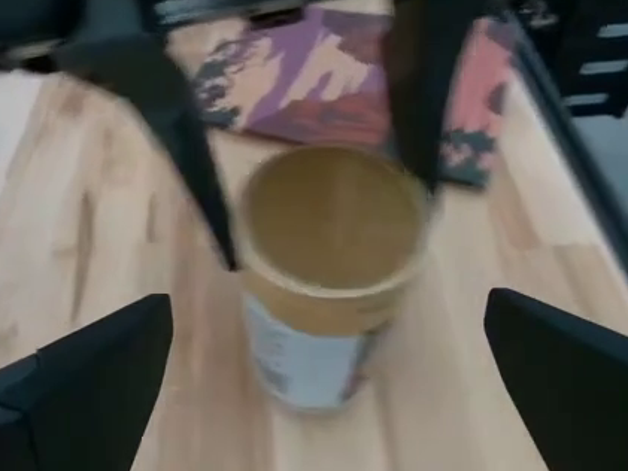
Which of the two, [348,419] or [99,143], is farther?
[99,143]

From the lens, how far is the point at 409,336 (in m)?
0.25

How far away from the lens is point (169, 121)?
0.461 ft

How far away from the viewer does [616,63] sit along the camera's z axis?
21.18 inches

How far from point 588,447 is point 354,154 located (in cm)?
10.3

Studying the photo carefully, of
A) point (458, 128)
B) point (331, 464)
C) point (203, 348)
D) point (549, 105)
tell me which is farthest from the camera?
point (549, 105)

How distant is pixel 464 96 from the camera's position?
0.34 meters

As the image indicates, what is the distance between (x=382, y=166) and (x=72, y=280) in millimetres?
201

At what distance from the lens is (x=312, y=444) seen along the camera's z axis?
8.54 inches

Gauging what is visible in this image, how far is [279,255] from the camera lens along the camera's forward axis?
0.505 ft

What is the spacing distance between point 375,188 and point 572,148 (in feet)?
0.74

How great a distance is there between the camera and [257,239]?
0.480ft

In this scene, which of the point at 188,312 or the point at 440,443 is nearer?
the point at 440,443

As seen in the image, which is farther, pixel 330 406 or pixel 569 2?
pixel 569 2

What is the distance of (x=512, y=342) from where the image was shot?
99 mm

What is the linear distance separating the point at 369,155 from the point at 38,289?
8.32 inches

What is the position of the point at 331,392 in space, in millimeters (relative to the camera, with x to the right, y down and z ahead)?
(7, 63, 193)

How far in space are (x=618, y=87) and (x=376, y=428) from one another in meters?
0.53

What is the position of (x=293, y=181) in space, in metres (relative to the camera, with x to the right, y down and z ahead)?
(-0.007, -0.018, 0.157)

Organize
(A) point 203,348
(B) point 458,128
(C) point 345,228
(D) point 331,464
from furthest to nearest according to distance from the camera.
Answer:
(B) point 458,128 > (A) point 203,348 > (D) point 331,464 > (C) point 345,228

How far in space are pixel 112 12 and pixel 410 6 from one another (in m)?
0.09

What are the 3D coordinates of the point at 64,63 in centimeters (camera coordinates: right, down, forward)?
(-6.6, -4.6, 12.4)

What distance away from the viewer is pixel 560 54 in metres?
0.53
